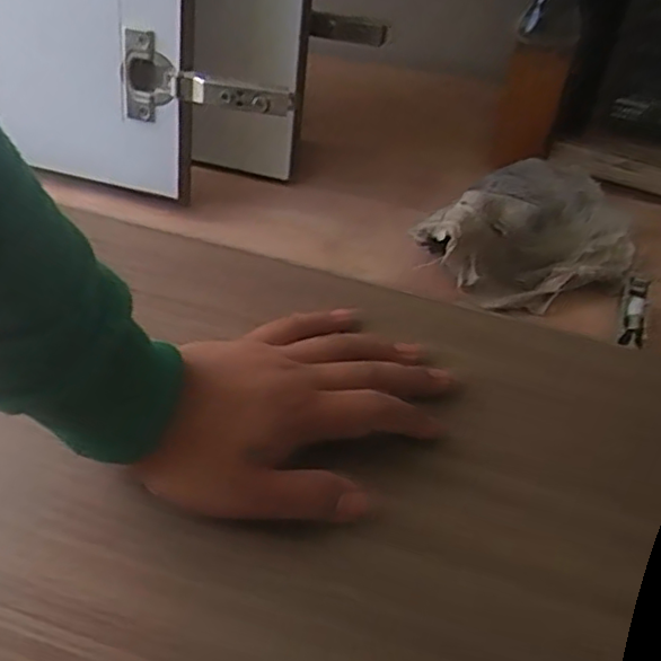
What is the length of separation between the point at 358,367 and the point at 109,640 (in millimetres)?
176

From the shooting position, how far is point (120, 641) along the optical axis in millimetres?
313

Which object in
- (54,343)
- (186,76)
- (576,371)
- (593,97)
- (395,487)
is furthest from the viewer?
(593,97)

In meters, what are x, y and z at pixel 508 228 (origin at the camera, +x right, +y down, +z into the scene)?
(0.120, -0.069, 0.477)

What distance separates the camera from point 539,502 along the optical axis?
36.0 centimetres

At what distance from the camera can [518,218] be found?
486 mm

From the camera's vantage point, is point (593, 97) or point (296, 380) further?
point (593, 97)

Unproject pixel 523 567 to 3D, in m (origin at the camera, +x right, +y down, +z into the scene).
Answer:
(0.092, 0.113, 0.335)

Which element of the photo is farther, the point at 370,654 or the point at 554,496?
the point at 554,496

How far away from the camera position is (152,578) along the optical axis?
0.330 metres

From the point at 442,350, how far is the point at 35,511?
0.769 ft

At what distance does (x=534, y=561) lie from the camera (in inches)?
13.30

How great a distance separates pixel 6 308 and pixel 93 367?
48 mm

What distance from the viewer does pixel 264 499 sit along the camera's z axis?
1.081 ft

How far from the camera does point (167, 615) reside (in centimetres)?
32.0

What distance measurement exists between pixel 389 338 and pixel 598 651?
188 mm

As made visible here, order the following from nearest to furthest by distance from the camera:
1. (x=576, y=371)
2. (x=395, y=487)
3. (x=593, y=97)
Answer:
(x=395, y=487) < (x=576, y=371) < (x=593, y=97)

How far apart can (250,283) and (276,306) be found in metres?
0.026

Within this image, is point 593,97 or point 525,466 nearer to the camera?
point 525,466

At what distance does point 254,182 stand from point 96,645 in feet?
1.210

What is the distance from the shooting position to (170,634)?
315 mm

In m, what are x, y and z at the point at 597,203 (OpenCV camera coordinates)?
(0.211, -0.100, 0.555)

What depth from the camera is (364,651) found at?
308mm
